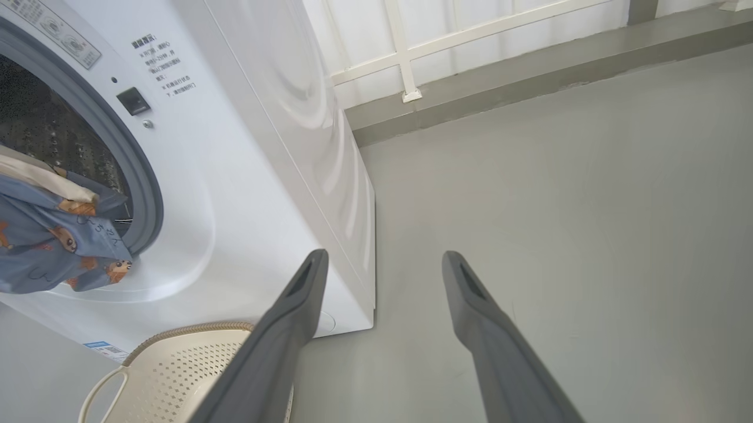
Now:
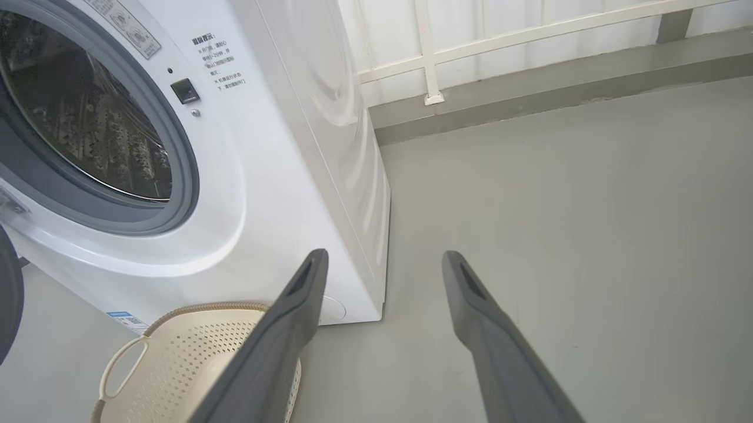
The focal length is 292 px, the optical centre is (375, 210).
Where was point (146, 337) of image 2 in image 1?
[125, 367]
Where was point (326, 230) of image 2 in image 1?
[303, 238]
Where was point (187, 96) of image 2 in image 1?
[136, 107]
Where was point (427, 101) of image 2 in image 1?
[405, 98]
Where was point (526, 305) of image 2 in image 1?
[521, 299]
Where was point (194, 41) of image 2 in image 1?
[134, 44]
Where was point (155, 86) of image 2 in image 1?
[100, 98]
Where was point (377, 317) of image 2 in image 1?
[369, 325]
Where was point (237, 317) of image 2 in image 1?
[222, 338]
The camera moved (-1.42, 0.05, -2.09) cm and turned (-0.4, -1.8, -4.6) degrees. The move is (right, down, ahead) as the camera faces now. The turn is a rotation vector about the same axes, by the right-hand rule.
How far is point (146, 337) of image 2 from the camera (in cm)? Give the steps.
In image 1: (125, 367)
Lens distortion: too large to triangulate
Depth ≈ 49.3 cm
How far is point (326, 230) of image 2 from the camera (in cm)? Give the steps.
In image 1: (303, 238)
Lens distortion: small
With the camera's turn undone = (303, 238) rotated by (0.4, 1.8, 4.6) degrees = (311, 230)
Disparity in x = 311 - 326 = -15 px
Pixels from centre = 311 - 375 = -64 px
Depth = (focal length × move right - pixels from centre × move ahead) / disparity = (292 × (-1.42) - (-64) × (-2.09)) / (-15) = (-414.64 - 133.76) / (-15) = -548.4 / (-15) = 36.6 cm
